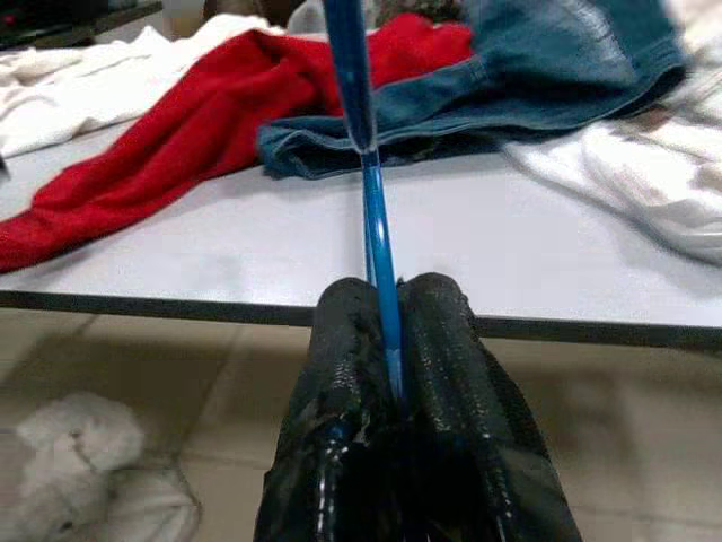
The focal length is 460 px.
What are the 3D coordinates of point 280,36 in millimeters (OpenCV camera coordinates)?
(-63, -177, 352)

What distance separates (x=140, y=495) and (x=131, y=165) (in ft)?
2.441

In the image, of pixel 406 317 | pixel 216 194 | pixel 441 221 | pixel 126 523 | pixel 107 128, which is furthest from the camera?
pixel 126 523

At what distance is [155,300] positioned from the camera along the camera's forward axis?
253 mm

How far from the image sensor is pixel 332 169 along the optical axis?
354 mm

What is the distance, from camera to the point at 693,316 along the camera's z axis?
0.214 meters

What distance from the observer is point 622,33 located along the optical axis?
14.45 inches

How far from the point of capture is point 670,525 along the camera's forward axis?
0.792 m

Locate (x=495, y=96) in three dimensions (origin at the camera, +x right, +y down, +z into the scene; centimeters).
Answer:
(10.8, -13.6, 36.6)

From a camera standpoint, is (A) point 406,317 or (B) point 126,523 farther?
(B) point 126,523

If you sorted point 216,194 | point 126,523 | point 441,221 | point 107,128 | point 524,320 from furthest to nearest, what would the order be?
point 126,523 → point 107,128 → point 216,194 → point 441,221 → point 524,320

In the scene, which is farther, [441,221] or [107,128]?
[107,128]

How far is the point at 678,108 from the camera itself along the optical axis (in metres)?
0.326

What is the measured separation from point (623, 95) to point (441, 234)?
0.589 ft

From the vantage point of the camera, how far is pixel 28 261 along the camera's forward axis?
0.956 ft

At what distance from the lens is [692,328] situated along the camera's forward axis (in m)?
0.210

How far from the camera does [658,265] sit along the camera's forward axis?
0.796 feet

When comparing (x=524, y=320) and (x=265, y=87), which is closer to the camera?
(x=524, y=320)

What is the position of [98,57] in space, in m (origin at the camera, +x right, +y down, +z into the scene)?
(-0.408, -0.322, 0.703)

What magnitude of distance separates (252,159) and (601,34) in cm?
30.8

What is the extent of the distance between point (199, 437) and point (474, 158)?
880 millimetres

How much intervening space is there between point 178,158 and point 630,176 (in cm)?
31.2

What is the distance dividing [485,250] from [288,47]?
0.221 metres
